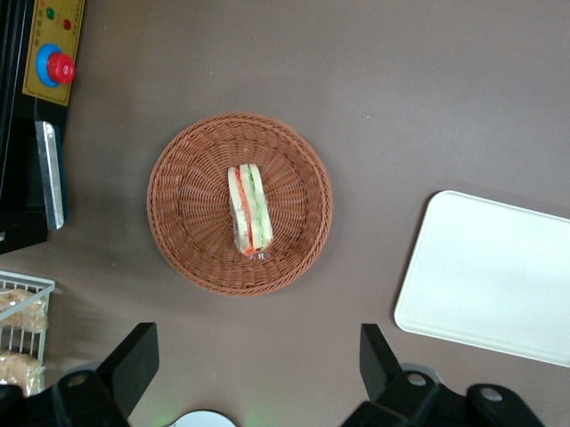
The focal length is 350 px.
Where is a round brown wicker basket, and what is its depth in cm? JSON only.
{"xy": [187, 205], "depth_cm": 58.9}
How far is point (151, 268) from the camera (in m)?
0.622
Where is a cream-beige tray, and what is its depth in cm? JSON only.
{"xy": [491, 277], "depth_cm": 61.8}
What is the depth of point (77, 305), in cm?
63.5
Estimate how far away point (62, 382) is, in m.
0.102
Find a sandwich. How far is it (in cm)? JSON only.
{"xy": [248, 210], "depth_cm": 50.4}
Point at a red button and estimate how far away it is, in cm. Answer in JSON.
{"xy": [54, 66], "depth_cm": 49.1}
